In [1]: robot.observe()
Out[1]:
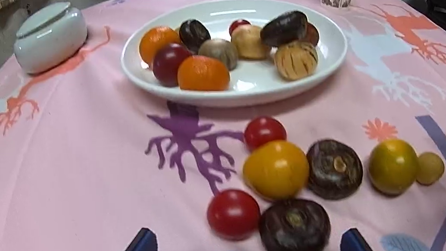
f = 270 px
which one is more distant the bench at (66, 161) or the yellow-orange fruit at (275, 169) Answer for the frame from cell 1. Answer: The bench
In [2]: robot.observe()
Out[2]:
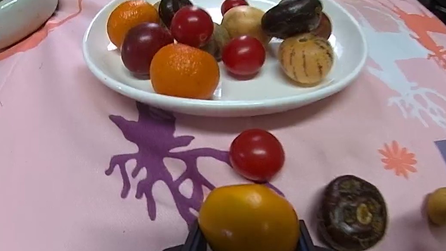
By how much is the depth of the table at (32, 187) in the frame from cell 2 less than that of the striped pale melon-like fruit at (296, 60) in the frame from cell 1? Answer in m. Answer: 0.090 metres
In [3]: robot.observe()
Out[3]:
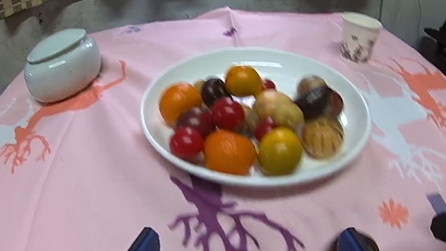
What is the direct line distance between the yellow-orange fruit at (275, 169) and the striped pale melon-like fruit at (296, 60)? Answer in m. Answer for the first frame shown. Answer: 0.119 metres
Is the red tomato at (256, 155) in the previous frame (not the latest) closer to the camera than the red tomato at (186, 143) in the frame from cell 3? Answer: Yes
